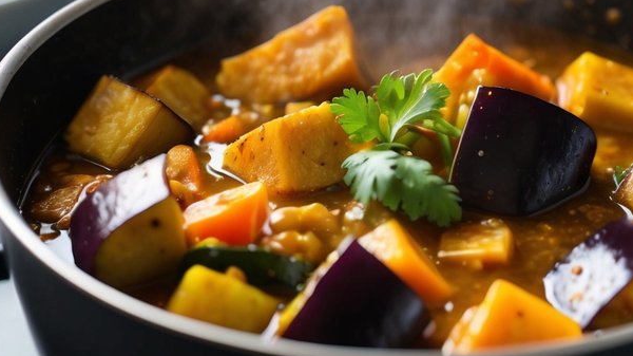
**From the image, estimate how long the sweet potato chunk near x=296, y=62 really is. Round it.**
It measures roughly 4 centimeters.

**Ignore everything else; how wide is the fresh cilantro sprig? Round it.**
I'd say 3 centimeters.

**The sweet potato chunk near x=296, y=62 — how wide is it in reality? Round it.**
Maybe 2 centimeters.

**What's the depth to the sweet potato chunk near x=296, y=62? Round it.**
Roughly 64 centimeters from the viewpoint.

